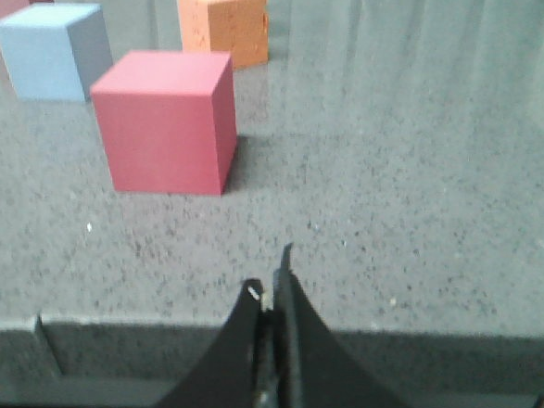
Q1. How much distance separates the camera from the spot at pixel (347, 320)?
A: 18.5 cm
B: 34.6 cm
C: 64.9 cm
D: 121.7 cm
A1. A

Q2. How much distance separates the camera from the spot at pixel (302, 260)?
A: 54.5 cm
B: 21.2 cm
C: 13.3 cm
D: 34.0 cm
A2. B

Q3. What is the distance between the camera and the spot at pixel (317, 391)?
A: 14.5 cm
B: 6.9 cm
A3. B

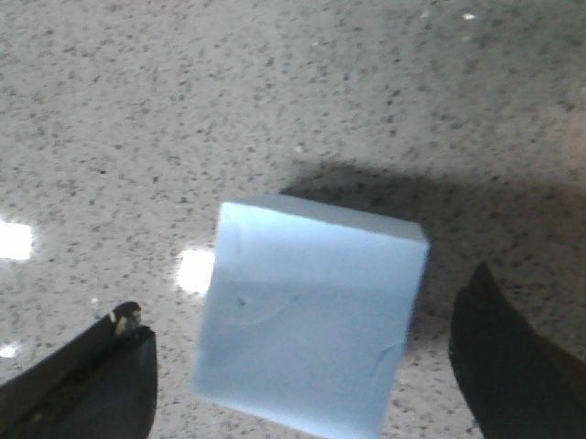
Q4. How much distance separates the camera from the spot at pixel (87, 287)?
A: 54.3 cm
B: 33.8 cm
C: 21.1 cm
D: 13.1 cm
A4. C

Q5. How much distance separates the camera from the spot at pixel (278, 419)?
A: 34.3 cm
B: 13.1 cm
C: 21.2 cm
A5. B

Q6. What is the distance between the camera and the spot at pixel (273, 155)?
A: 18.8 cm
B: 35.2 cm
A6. A

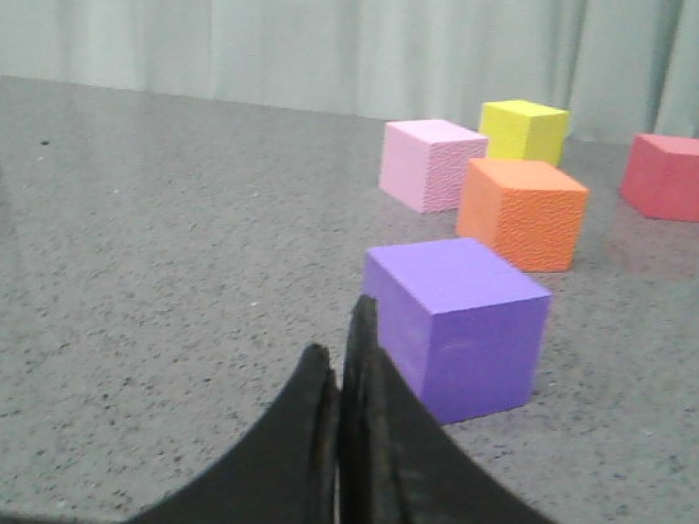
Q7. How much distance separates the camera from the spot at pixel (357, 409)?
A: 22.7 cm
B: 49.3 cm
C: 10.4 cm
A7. C

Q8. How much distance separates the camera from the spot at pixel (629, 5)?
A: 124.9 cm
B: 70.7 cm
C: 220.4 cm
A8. B

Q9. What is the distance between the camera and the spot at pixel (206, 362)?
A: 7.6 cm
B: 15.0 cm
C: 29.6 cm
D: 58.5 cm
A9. C

